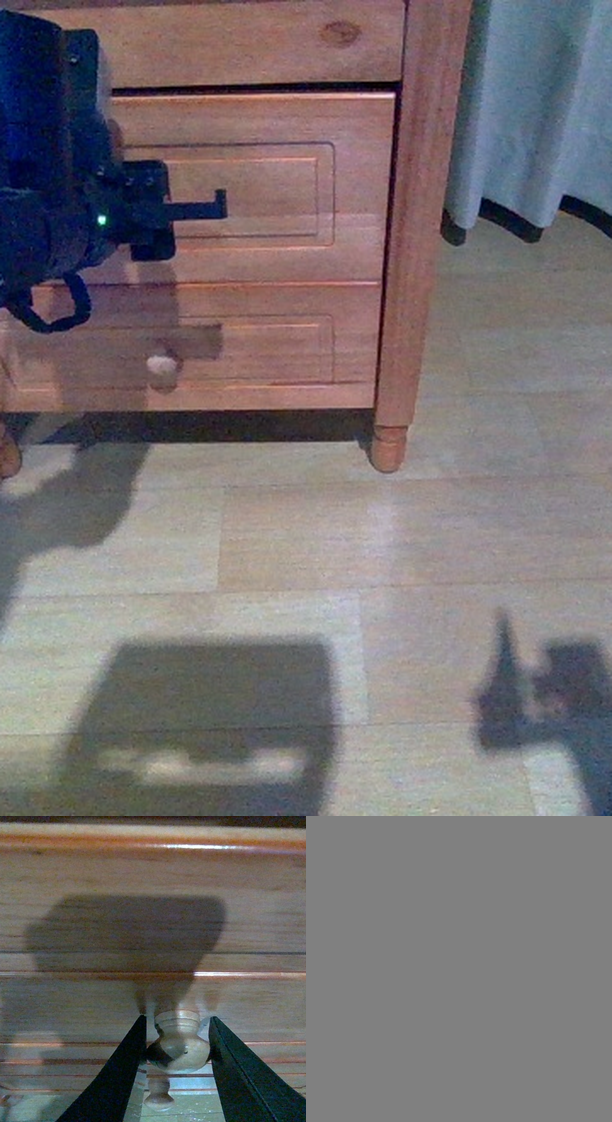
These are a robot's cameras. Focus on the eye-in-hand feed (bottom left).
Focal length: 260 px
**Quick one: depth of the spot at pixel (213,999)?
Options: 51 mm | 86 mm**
86 mm

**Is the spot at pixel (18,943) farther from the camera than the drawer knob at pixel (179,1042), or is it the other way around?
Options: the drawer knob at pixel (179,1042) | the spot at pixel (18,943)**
the drawer knob at pixel (179,1042)

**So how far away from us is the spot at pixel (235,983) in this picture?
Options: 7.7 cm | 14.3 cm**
7.7 cm

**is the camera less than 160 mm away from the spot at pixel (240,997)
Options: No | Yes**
Yes

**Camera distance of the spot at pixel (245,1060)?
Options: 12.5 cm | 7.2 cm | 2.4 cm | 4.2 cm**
7.2 cm

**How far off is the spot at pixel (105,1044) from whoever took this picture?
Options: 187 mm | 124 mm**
124 mm

